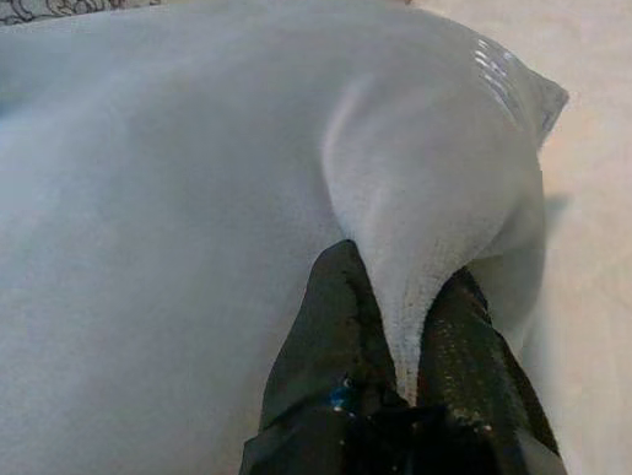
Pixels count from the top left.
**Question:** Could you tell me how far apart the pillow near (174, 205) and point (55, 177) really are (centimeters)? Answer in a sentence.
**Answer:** My estimate is 2.6 centimeters.

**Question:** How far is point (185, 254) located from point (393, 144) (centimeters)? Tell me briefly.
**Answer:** Somewhere around 4.8 centimeters.

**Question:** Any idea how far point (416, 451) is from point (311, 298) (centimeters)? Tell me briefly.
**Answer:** Looks like 2.5 centimeters.

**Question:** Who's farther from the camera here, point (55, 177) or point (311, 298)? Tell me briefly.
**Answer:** Probably point (55, 177).

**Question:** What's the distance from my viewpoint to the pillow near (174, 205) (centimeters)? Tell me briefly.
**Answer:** Around 10.5 centimeters.

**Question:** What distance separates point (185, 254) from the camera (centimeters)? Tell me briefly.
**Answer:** About 9.9 centimeters from the camera.

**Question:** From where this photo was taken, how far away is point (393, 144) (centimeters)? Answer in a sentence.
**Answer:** I'd say 10.2 centimeters.

